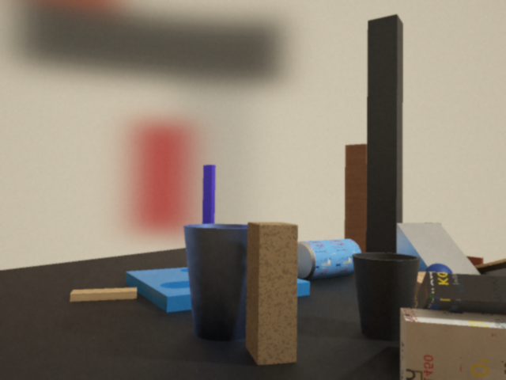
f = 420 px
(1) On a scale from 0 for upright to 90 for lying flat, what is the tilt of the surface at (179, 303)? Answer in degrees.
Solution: approx. 0°
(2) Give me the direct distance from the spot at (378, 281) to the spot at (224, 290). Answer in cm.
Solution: approx. 14.6 cm
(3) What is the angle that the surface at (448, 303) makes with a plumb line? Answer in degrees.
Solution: approx. 59°
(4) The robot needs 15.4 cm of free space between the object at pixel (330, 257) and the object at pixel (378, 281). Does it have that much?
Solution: yes
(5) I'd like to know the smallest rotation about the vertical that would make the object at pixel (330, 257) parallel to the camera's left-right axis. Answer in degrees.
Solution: approx. 35°
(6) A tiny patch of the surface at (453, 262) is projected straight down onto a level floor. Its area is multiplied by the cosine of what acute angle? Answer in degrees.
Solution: approx. 46°
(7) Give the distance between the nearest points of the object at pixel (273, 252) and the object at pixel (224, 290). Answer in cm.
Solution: approx. 0.9 cm
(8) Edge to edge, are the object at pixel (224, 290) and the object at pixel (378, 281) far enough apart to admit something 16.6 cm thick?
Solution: no
